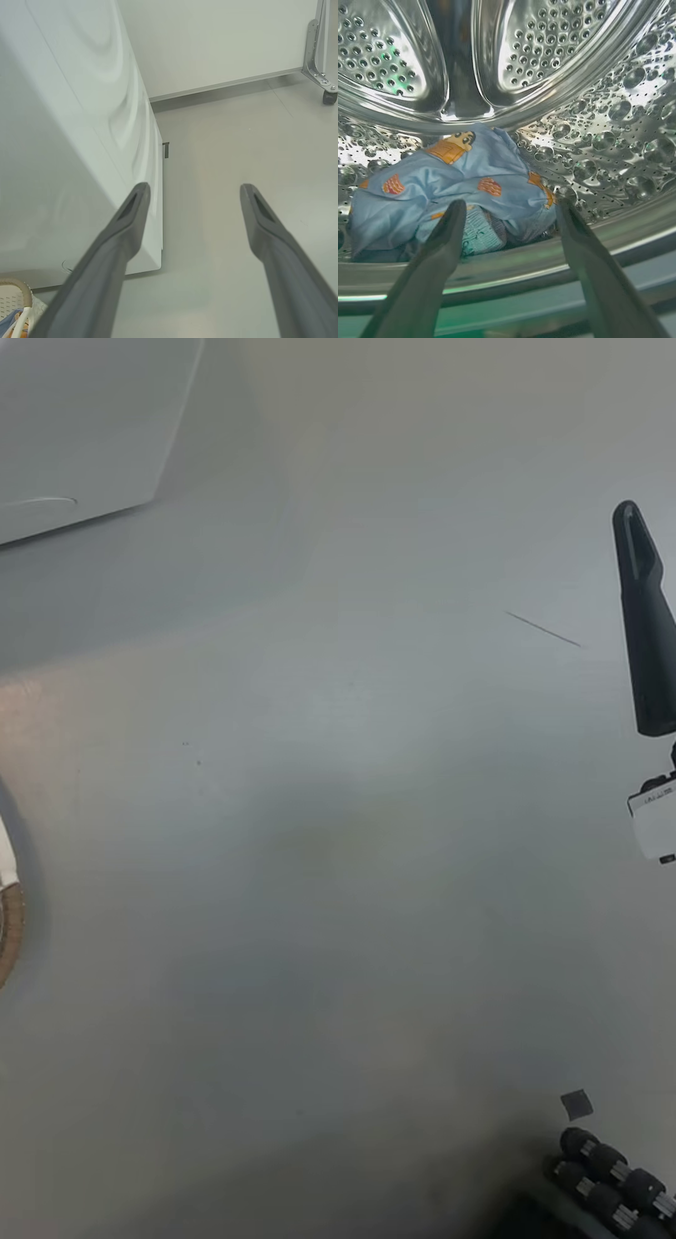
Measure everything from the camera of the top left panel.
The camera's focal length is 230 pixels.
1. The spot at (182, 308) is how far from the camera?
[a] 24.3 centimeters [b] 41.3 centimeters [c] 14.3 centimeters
[b] 41.3 centimeters
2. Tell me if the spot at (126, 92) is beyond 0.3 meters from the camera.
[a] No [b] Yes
[b] Yes
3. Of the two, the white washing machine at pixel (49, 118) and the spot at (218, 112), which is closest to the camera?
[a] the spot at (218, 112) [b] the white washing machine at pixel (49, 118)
[b] the white washing machine at pixel (49, 118)
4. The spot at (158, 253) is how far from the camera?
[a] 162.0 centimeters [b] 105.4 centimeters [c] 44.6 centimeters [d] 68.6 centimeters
[c] 44.6 centimeters
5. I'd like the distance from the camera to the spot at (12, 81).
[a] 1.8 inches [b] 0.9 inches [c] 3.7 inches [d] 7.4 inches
[d] 7.4 inches
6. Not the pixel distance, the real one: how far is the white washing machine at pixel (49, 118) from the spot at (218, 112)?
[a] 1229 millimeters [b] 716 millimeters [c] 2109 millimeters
[b] 716 millimeters
